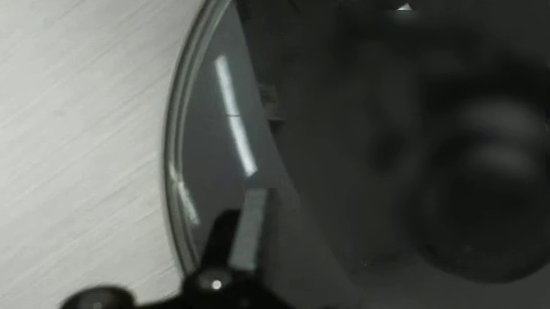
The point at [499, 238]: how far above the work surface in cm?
About 16.5 cm

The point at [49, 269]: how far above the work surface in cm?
About 0.0 cm

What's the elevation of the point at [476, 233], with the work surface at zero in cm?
About 16.4 cm

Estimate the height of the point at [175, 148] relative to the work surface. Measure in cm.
About 11.8 cm

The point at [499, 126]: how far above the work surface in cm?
About 16.0 cm

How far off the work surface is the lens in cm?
About 35.9 cm

